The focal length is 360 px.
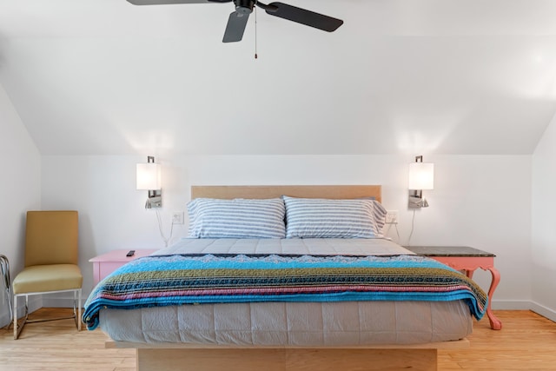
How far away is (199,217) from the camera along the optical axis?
115 inches

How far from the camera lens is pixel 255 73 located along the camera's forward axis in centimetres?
278

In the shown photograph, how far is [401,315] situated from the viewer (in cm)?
168

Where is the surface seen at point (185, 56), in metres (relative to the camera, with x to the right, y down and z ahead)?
(-0.68, -0.95, 2.68)

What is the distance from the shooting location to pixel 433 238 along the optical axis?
3309 millimetres

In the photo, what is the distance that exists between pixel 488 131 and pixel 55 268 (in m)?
3.75

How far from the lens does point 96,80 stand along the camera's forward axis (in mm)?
2828

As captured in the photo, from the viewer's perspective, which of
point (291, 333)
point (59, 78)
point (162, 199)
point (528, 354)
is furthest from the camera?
point (162, 199)

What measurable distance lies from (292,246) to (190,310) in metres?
0.91

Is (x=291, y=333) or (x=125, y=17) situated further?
(x=125, y=17)

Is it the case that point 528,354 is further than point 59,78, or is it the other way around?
point 59,78

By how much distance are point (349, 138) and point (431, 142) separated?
0.73 m

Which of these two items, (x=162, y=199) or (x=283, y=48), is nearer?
(x=283, y=48)

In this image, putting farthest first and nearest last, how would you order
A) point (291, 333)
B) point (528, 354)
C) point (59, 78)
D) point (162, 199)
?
point (162, 199) > point (59, 78) > point (528, 354) > point (291, 333)

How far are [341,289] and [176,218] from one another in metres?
2.06

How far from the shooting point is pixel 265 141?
324 centimetres

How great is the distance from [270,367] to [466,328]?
96 centimetres

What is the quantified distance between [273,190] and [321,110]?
0.83 meters

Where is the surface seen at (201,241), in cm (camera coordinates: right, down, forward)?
(-56, 40, 263)

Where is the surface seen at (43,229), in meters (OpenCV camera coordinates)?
(-1.99, 0.37, 3.07)

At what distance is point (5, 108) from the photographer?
293 centimetres

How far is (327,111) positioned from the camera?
3021 millimetres

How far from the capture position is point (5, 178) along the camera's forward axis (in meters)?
2.90
